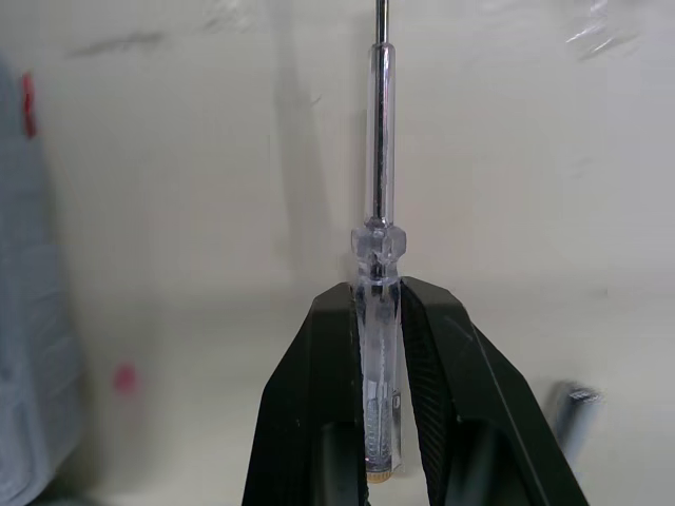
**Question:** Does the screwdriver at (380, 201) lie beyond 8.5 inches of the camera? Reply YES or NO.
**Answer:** NO

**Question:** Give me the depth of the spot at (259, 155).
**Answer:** 4.1 inches

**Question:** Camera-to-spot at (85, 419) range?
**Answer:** 4.6 inches

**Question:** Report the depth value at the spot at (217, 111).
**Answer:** 4.1 inches

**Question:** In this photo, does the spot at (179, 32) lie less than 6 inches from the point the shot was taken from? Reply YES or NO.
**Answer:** YES

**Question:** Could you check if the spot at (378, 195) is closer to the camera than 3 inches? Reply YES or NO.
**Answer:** NO

